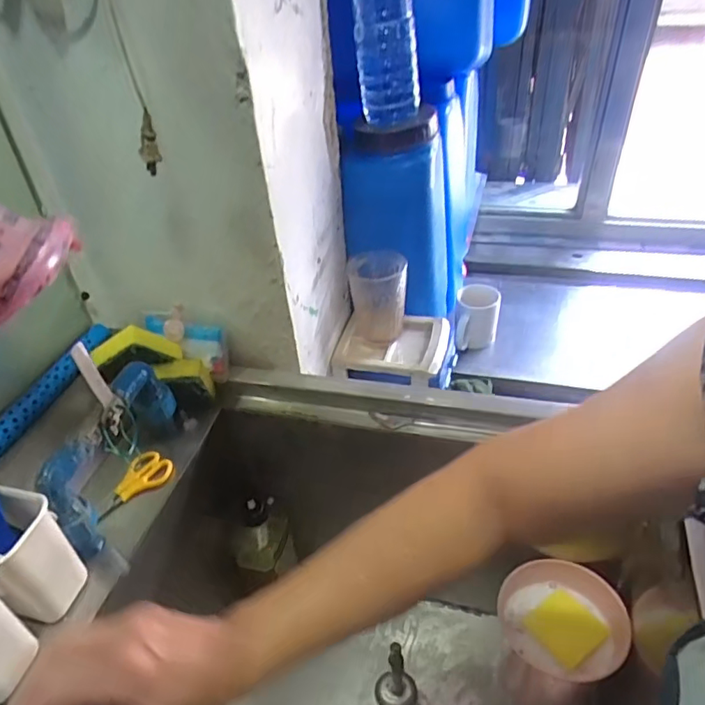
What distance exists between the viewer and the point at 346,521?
0.79 meters

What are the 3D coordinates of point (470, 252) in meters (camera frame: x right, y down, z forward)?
(0.315, -0.264, 1.533)

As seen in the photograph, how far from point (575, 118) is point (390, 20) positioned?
4.323ft

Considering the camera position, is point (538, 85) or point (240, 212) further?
point (538, 85)

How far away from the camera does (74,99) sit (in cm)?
56.1

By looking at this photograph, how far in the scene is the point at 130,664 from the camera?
0.975 ft

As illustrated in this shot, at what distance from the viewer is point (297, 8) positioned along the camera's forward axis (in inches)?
24.21

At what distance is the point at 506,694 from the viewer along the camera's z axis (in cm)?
76.1

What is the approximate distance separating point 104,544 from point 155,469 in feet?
0.32

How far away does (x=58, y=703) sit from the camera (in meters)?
0.29

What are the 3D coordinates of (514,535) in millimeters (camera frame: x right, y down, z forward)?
(105, 120, 356)

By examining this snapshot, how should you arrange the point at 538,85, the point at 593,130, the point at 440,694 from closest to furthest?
1. the point at 440,694
2. the point at 593,130
3. the point at 538,85

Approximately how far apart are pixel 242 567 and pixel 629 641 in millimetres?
508

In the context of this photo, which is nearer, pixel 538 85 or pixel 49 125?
pixel 49 125

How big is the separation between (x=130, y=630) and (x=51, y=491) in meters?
0.21

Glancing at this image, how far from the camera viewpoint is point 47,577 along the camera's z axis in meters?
0.45

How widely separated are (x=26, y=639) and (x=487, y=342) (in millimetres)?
913

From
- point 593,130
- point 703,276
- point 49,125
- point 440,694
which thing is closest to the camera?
point 49,125

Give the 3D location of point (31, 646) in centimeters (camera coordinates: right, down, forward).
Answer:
(-27.1, 24.7, 43.5)

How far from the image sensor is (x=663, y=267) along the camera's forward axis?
147.4 cm

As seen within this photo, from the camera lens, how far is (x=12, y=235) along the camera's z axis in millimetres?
165

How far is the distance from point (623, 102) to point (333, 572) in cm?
165.5

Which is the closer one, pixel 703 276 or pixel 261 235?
pixel 261 235
